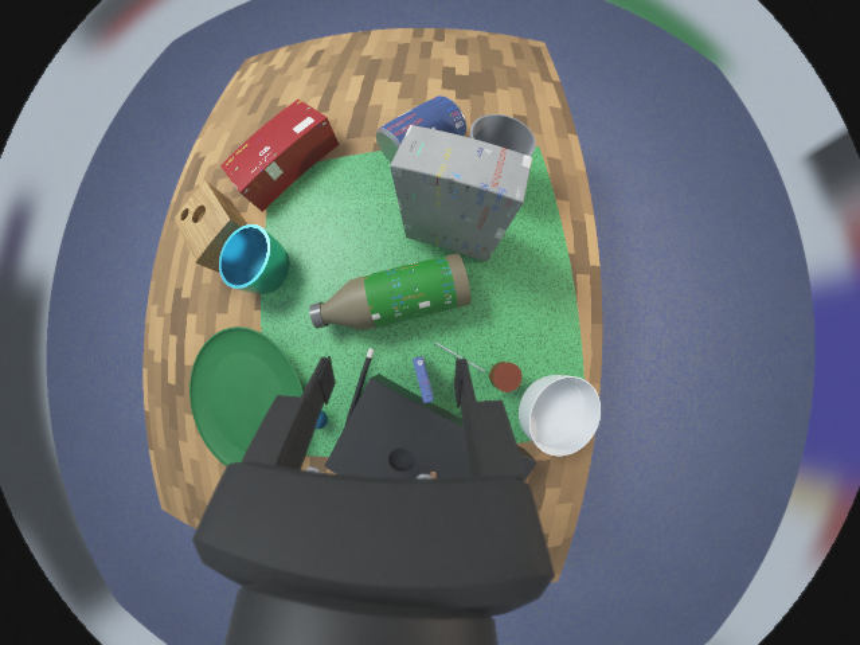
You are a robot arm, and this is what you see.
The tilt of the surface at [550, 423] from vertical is 90°.
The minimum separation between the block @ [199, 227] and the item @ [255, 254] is 0.011 m.
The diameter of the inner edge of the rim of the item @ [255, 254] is 0.076 m.
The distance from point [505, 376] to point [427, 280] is 0.141 m.
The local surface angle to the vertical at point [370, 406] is 90°.
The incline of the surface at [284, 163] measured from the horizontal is 89°.
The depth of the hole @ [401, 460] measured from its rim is 0.011 m.
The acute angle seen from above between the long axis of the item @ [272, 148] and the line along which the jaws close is 44°.
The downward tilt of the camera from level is 84°.
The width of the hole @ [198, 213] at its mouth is 0.028 m.
